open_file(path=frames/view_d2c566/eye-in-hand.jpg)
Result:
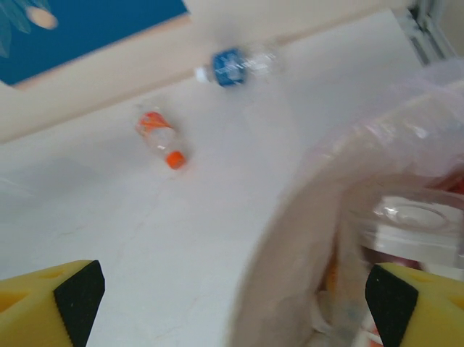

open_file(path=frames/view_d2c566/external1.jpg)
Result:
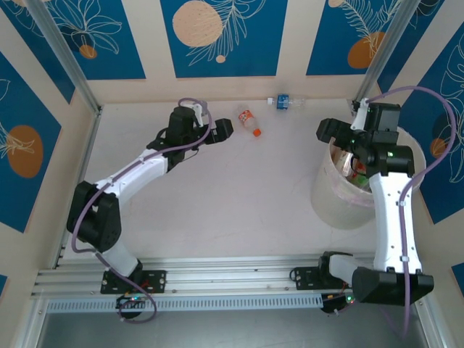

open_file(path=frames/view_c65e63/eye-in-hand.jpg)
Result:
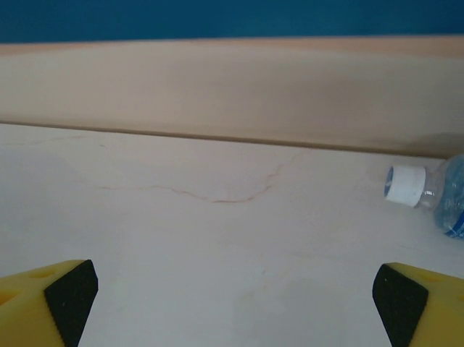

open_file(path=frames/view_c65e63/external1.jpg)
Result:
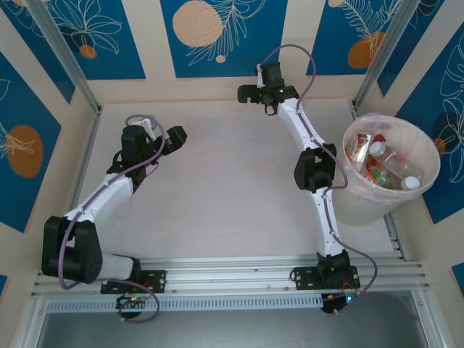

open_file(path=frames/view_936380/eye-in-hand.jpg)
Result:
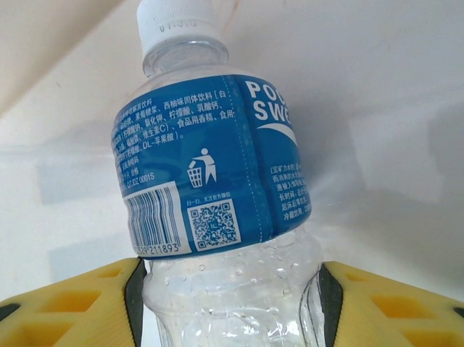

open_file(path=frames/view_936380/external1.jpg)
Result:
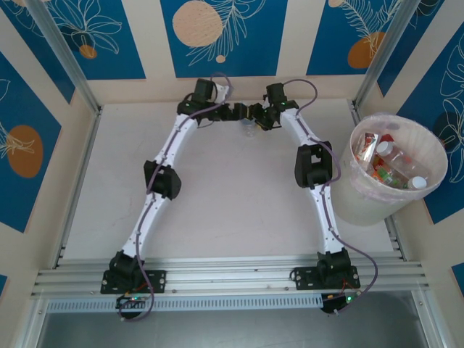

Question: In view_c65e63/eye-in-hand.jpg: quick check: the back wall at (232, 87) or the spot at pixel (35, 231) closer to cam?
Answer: back wall at (232, 87)

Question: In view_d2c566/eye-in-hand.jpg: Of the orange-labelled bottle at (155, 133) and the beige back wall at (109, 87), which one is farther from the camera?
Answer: beige back wall

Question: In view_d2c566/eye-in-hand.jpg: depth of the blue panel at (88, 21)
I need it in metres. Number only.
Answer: 0.482

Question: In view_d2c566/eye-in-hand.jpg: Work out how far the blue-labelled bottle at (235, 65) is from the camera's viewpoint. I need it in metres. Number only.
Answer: 0.501

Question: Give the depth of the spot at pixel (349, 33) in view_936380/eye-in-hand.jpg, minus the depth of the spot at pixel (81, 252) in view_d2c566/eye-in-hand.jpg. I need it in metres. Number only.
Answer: -0.422

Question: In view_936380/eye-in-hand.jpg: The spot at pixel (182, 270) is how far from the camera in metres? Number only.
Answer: 0.078

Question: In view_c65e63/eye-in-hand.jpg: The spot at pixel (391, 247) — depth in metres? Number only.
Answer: 0.231

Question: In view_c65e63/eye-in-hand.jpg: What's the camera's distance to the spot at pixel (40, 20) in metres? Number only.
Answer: 0.202

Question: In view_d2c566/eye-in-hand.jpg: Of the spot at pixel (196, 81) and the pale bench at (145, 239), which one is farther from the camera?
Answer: spot at pixel (196, 81)

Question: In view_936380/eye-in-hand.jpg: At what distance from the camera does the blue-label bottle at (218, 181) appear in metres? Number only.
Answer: 0.071

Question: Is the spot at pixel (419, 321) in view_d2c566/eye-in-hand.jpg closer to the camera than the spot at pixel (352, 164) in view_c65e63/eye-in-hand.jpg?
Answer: Yes.

